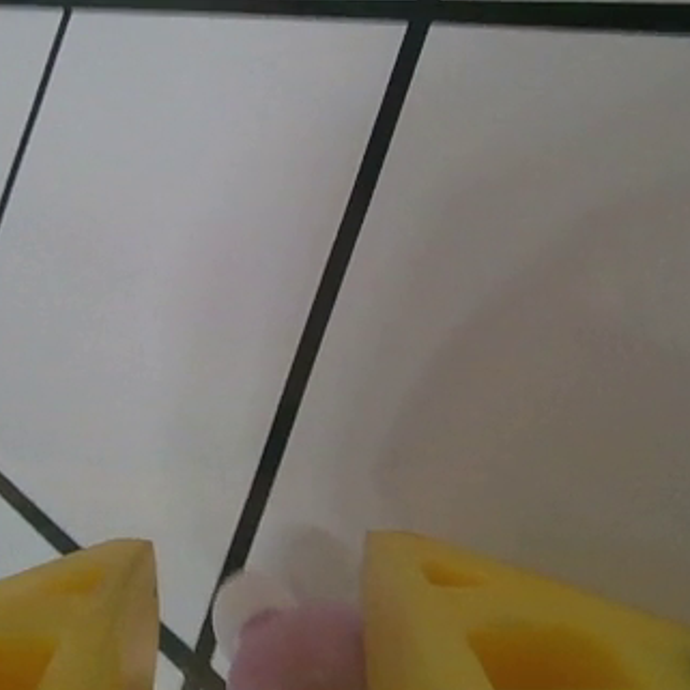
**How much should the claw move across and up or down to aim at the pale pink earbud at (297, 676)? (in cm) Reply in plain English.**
That's 0.4cm right and 1.3cm down.

